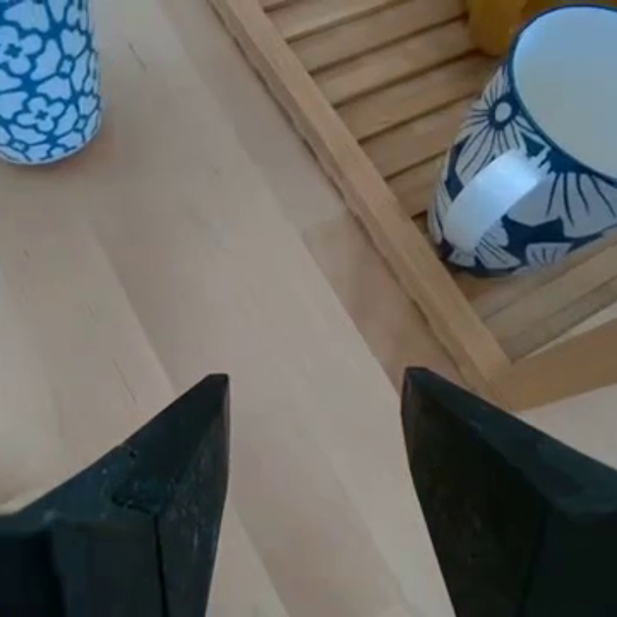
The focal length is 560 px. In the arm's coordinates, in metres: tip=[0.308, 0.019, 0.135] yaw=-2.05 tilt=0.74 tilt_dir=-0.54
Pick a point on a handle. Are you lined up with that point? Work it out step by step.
Handle: at (511, 177)
Where the gripper would land if it went straight down: (269, 475)
Offset right in the image: about 0.081 m
Offset up in the image: about 0.094 m
Image right, in the arm's axes = (cos(yaw), sin(yaw)) = (cos(-2.05), sin(-2.05)) = (-0.461, -0.887)
Image up, in the arm's axes = (-sin(yaw), cos(yaw)) = (0.887, -0.461)
Move = offset right * image right + offset up * image up = 0.081 * (-0.461, -0.887) + 0.094 * (0.887, -0.461) = (0.046, -0.115) m
New position = tip + move = (0.308, 0.019) + (0.046, -0.115) = (0.354, -0.096) m
Distance to move = sqrt(0.046^2 + (-0.115)^2) = 0.124 m
Lined up (within 0.02 m)? 0.124 >= 0.02, so no
